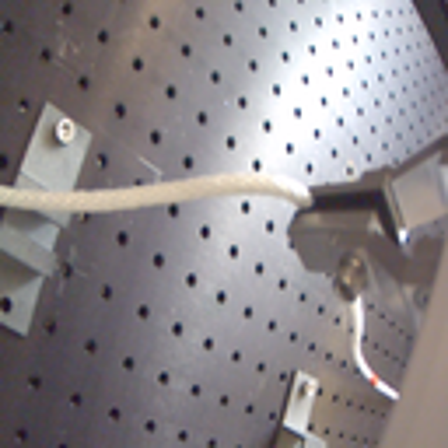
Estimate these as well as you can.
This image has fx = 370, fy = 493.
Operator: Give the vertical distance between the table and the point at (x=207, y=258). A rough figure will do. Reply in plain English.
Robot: Measured up from the table, the point at (x=207, y=258) is at 0 millimeters.
